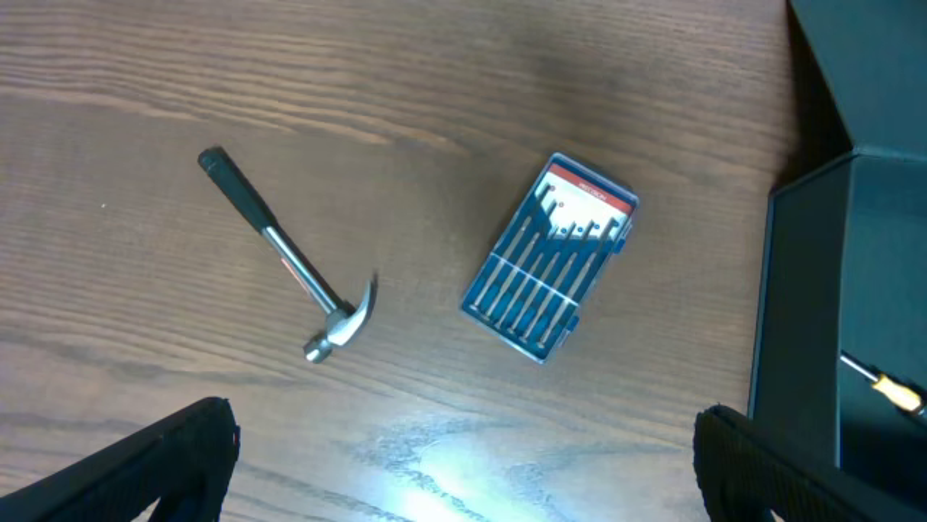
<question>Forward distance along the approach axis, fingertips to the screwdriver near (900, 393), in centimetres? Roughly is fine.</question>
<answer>Approximately 15 cm</answer>
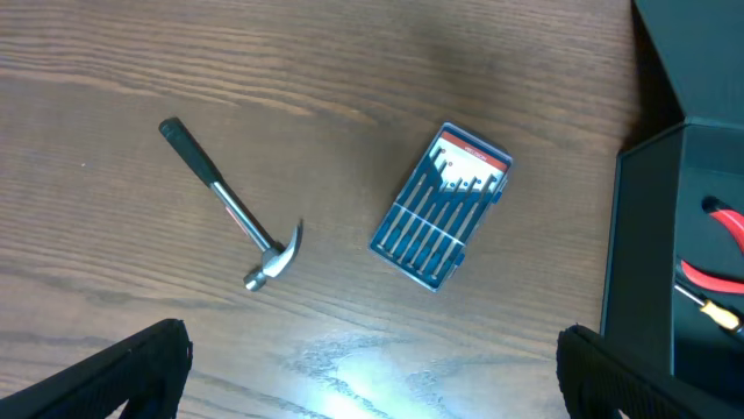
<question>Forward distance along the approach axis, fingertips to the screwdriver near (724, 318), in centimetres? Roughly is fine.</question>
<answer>Approximately 15 cm</answer>
